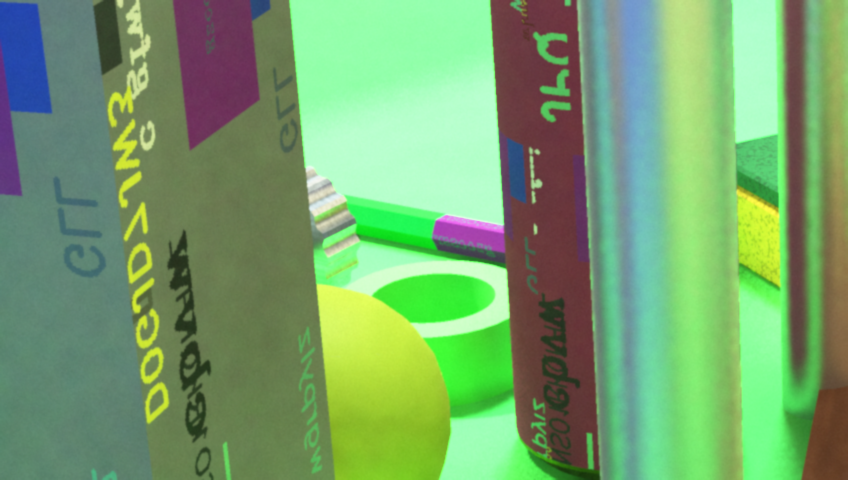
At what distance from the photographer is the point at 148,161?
15.19 inches

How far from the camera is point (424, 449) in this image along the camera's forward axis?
496mm

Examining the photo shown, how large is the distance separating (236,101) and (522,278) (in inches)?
5.25

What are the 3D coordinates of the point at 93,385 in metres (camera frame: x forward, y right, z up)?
(0.393, -0.055, -0.024)

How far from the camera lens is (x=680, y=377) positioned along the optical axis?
0.31m

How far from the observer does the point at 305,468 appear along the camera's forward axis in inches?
17.85

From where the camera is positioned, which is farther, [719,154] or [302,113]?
[302,113]

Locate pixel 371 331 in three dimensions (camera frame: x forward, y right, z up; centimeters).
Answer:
(49.6, -1.1, -1.9)

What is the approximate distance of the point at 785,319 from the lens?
558 millimetres

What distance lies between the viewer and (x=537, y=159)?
51.4cm

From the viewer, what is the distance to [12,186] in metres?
0.38

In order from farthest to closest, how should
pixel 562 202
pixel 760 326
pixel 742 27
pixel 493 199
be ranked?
pixel 742 27, pixel 493 199, pixel 760 326, pixel 562 202

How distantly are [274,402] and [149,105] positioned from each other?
0.08 m

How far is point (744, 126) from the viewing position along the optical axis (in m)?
0.76

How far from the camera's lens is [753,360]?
59.5cm

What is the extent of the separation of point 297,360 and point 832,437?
14.8 centimetres

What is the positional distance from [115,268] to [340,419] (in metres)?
0.11

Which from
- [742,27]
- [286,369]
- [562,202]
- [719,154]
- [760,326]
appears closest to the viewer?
[719,154]

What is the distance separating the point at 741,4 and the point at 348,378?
1.447 feet

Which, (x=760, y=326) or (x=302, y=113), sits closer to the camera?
(x=760, y=326)

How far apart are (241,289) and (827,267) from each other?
17.7 centimetres

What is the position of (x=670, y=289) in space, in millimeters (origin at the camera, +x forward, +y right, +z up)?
(301, 31, -6)

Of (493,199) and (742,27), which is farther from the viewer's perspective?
(742,27)
